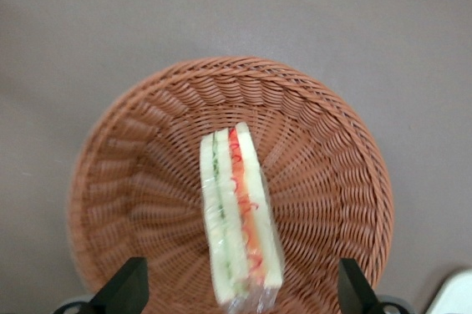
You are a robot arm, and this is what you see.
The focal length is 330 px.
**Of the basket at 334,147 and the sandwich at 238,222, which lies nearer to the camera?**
sandwich

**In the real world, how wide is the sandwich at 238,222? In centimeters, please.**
5.2

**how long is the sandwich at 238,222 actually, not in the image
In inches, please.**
6.1

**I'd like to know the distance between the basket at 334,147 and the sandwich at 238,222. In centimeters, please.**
12.5

